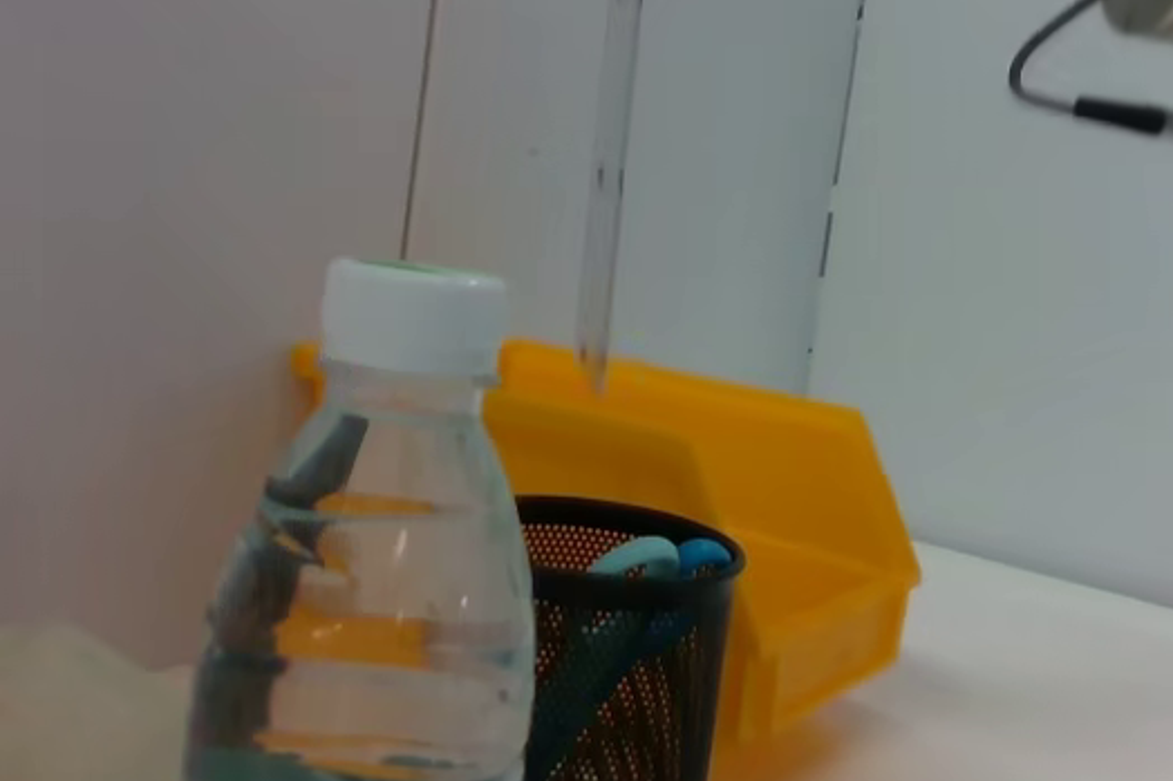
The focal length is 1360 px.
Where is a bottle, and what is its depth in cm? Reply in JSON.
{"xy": [366, 670], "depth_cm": 22.8}
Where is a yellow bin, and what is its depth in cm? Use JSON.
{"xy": [773, 468], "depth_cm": 56.6}
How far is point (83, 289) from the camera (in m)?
0.448
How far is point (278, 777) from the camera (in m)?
0.226
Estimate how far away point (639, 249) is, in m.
0.726
